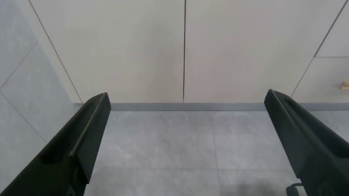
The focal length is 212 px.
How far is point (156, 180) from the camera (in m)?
0.82
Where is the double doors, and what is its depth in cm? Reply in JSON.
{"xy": [128, 41], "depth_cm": 66.1}
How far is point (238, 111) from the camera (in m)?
1.02
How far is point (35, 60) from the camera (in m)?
0.65
